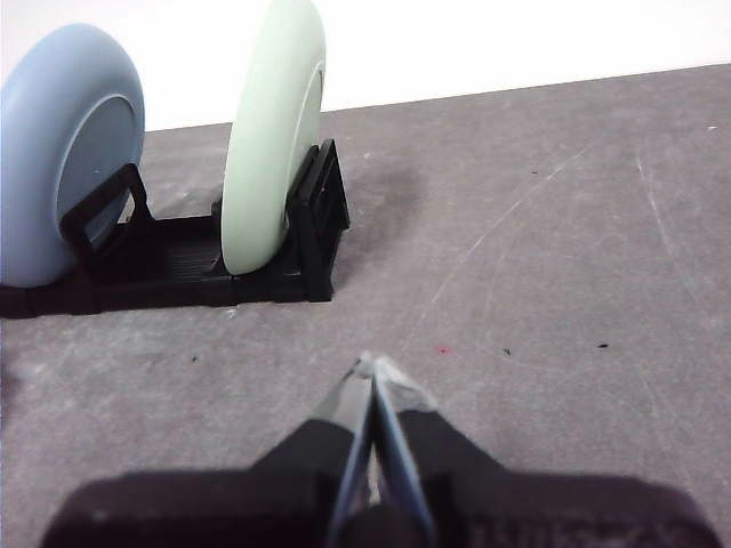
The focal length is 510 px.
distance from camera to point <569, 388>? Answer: around 0.272 metres
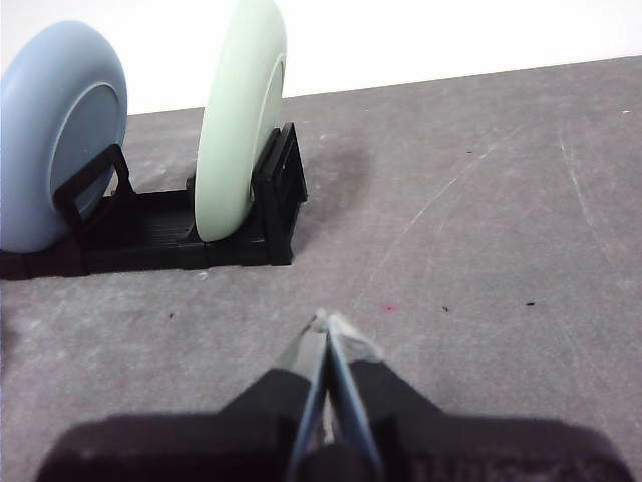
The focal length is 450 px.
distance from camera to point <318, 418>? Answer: around 0.104 metres
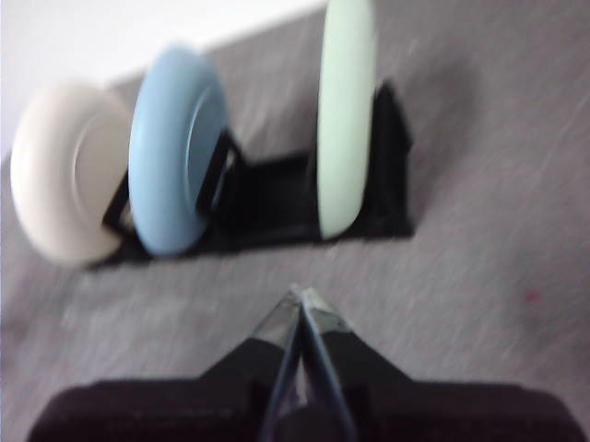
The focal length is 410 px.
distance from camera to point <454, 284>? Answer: around 0.314 metres
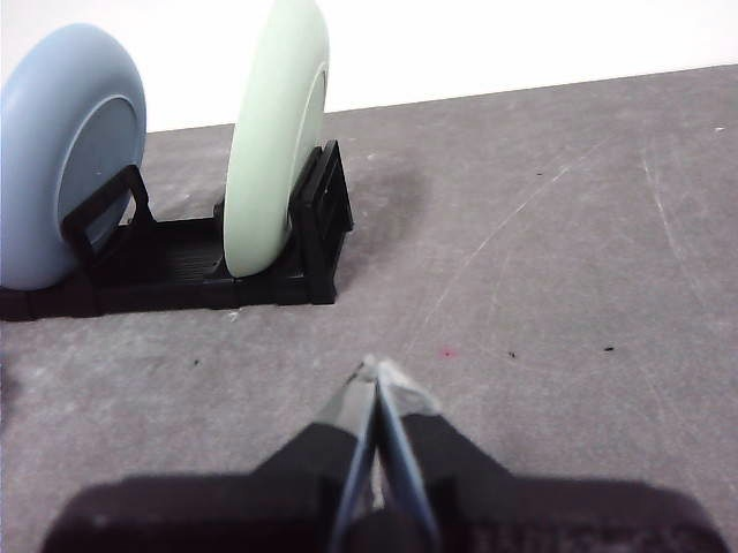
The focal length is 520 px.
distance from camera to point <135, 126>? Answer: around 0.422 metres
